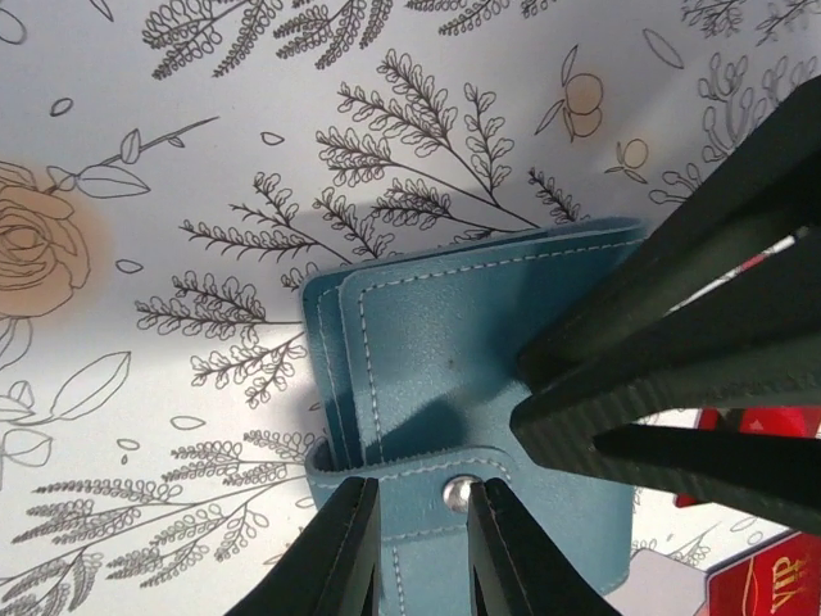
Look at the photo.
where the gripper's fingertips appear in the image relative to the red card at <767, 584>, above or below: above
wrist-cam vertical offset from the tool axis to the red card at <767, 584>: 0.113 metres down
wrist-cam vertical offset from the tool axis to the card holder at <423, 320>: 0.021 metres up
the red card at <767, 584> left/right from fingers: 0.131 metres right
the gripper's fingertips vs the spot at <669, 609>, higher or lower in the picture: higher
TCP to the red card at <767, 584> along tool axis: 0.075 metres
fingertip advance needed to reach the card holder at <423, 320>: 0.029 metres
